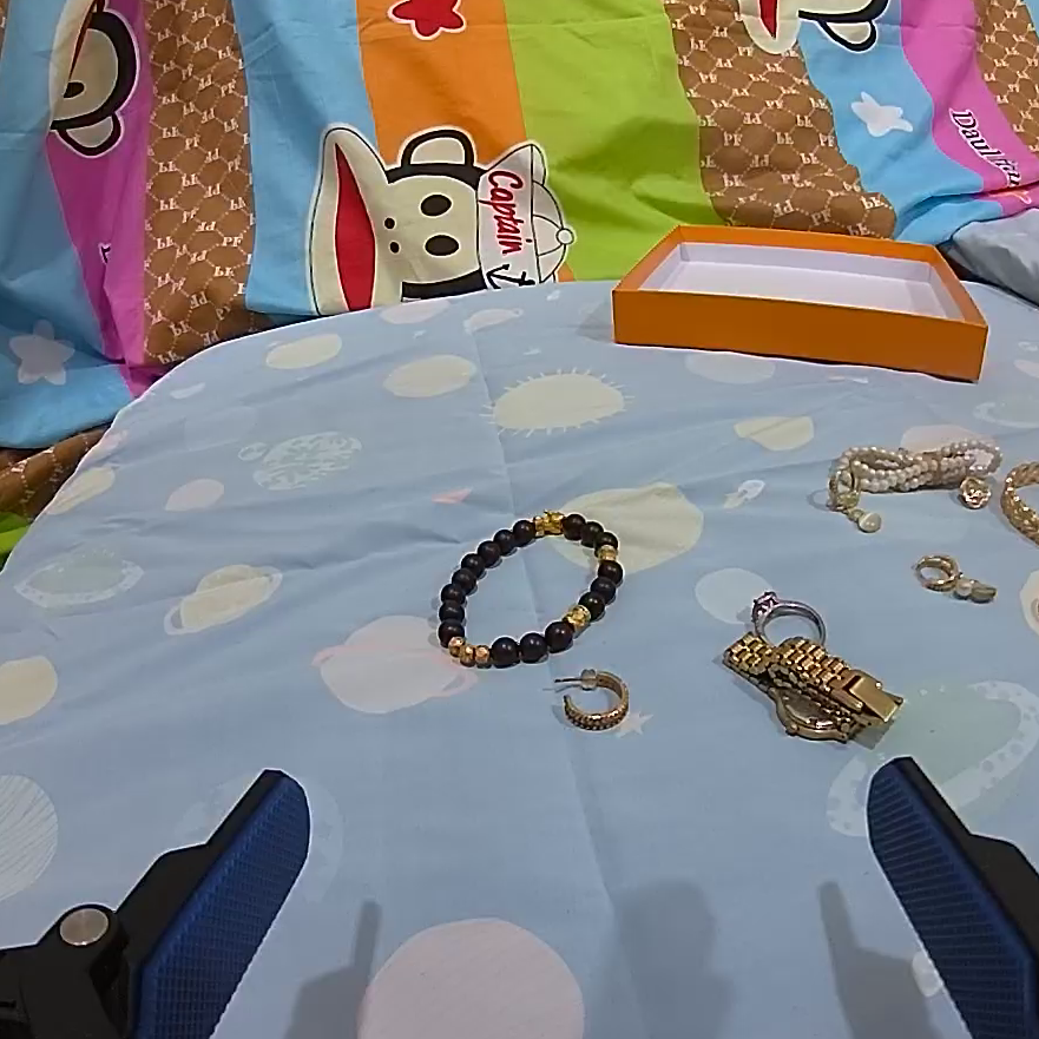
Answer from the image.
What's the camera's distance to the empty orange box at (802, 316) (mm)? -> 355
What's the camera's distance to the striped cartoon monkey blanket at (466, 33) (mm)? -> 506
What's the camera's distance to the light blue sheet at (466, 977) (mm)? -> 134
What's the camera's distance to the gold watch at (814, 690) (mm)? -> 179
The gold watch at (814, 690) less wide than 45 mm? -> yes
